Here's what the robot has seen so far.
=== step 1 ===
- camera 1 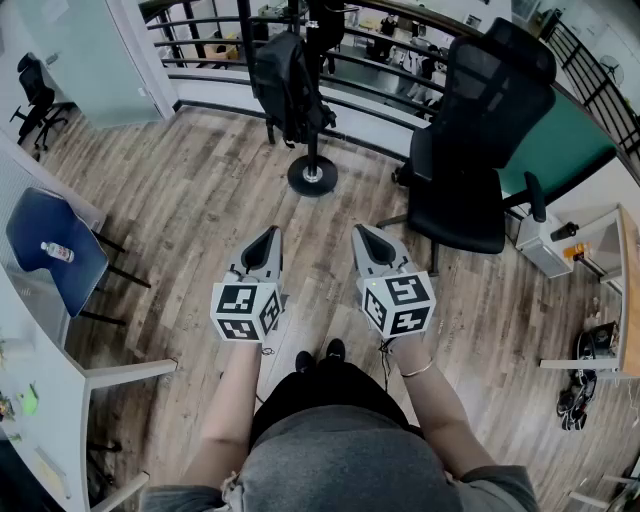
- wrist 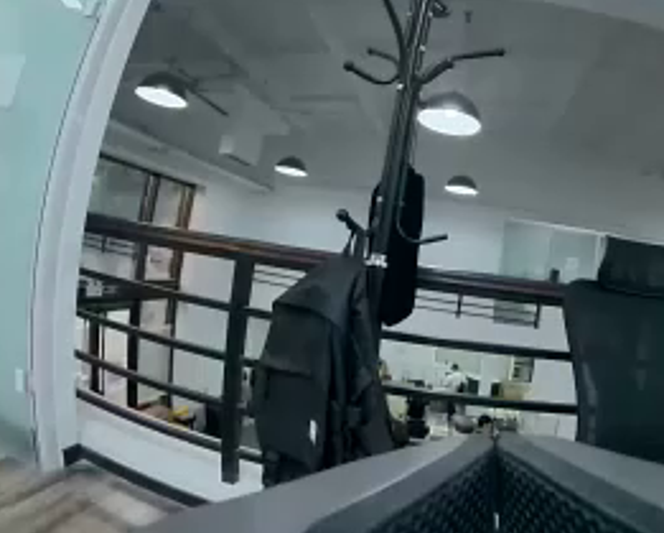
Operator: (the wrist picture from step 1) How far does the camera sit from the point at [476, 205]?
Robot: 5.42 m
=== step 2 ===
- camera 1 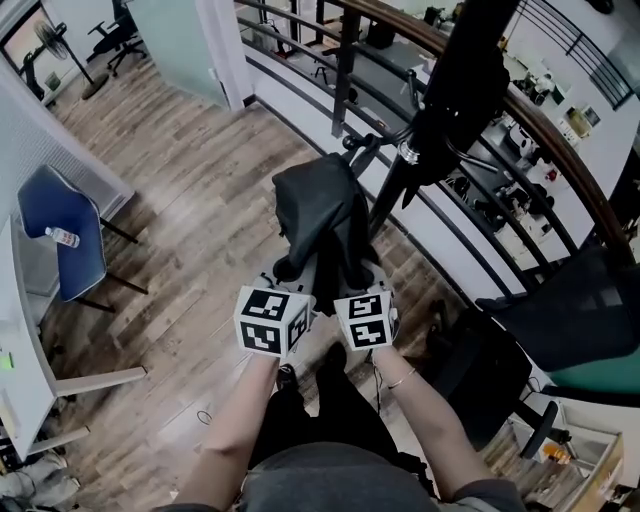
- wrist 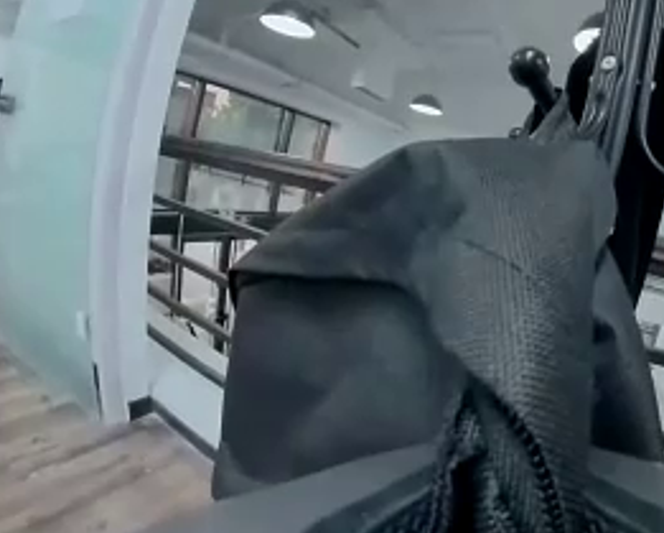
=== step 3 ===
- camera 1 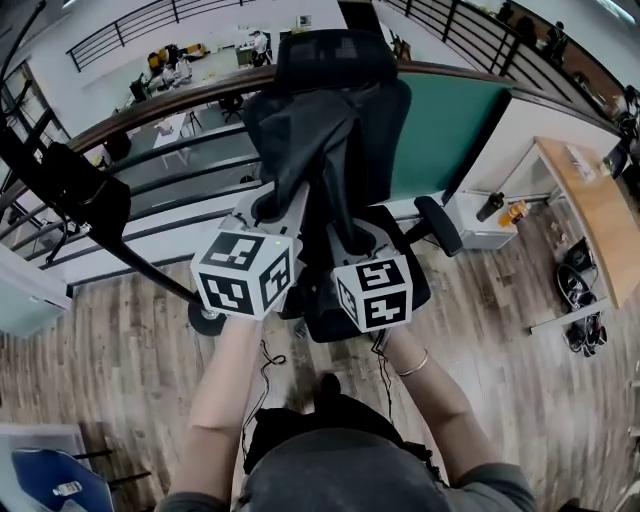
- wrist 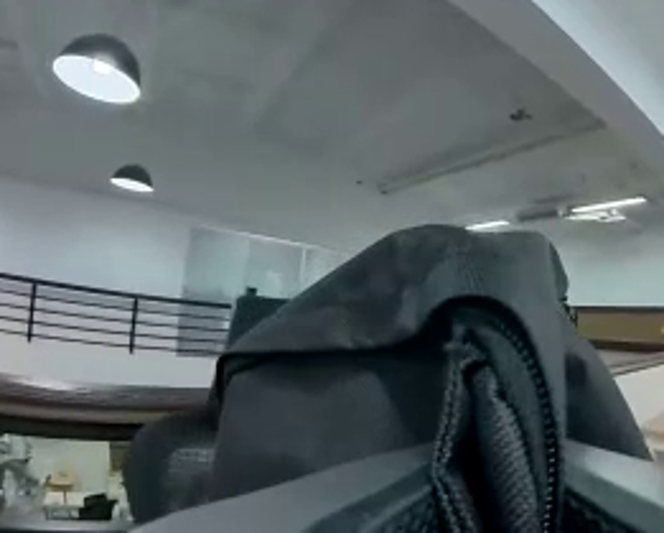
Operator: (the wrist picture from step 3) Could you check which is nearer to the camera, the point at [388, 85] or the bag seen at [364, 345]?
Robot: the bag seen at [364, 345]
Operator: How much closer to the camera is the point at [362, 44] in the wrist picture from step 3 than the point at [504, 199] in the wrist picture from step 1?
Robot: 1.99 m
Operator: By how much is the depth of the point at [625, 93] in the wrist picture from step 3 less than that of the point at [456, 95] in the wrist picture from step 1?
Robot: 1.43 m
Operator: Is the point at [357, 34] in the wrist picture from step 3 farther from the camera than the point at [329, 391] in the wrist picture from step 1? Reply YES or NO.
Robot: YES
